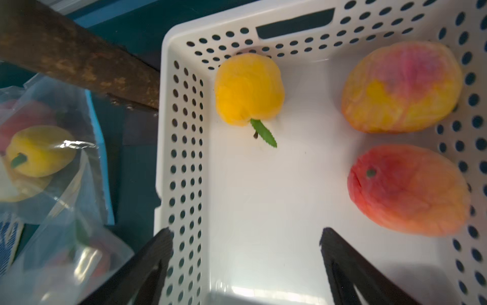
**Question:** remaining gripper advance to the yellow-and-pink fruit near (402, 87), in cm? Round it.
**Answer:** 7 cm

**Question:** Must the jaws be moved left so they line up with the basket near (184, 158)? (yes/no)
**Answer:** yes

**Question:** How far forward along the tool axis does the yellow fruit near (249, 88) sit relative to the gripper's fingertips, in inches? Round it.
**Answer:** 4 in

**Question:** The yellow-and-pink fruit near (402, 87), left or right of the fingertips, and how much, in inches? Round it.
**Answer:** 5 in to the right

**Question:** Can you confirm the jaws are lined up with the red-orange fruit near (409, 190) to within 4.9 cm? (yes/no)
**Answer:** no

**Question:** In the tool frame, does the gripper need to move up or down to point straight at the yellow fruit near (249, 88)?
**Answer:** up

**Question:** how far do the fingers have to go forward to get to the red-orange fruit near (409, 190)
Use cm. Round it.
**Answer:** 3 cm

